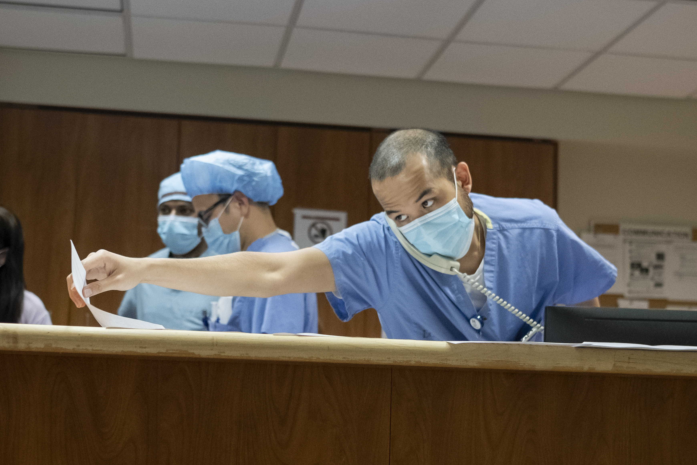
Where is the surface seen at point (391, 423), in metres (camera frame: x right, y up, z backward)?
(0.07, -0.31, -1.39)

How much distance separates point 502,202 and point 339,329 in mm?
2671

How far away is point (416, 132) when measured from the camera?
202 centimetres

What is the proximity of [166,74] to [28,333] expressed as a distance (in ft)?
11.8

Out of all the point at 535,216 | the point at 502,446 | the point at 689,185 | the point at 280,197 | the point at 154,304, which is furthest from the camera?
the point at 689,185

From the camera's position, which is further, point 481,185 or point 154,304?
point 481,185

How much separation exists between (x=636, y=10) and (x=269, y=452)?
3183 millimetres

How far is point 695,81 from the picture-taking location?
188 inches

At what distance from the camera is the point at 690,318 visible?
58.8 inches

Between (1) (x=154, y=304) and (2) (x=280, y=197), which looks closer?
(1) (x=154, y=304)

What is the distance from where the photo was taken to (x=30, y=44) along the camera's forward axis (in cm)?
444

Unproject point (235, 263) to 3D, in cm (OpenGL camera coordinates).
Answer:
(-25, -7, -187)

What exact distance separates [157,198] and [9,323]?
187cm

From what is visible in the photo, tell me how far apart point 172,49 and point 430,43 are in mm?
1323

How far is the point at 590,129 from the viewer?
5.03 metres

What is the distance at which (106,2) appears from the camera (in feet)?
12.9

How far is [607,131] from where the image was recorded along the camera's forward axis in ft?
16.6

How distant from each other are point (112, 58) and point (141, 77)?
18 cm

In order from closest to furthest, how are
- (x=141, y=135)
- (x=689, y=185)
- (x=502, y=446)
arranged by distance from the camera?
(x=502, y=446)
(x=141, y=135)
(x=689, y=185)

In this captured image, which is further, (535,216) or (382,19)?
(382,19)

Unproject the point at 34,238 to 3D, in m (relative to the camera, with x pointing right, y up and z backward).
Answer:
(-1.64, -0.03, -4.48)

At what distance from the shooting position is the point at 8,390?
1.31 m

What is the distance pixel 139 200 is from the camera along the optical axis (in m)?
4.58
